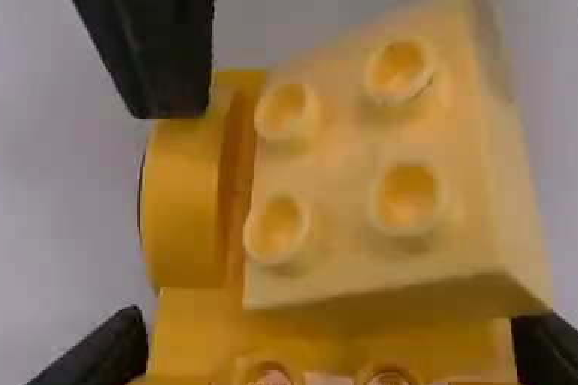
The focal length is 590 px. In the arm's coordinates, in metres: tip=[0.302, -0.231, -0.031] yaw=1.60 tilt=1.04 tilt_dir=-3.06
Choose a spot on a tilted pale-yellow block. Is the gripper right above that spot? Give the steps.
Tilted pale-yellow block: at (344, 155)
Going straight down, the gripper lands at: (329, 336)
Error right in the image ≈ 0.004 m
Error up in the image ≈ 0.012 m
Image right, in the arm's axes = (cos(yaw), sin(yaw)) = (cos(1.60), sin(1.60)) = (-0.029, 1.000)
Image up, in the arm's axes = (-sin(yaw), cos(yaw)) = (-1.000, -0.029)
Move = error right × image right + error up × image up = 0.004 × (-0.029, 1.000) + 0.012 × (-1.000, -0.029) = (-0.012, 0.004) m
Target = tip + move = (0.302, -0.231) + (-0.012, 0.004) = (0.290, -0.227) m
Distance to move = √((-0.012)² + 0.004²) = 0.013 m
Lined up (within 0.02 m)? 0.013 < 0.02, so yes
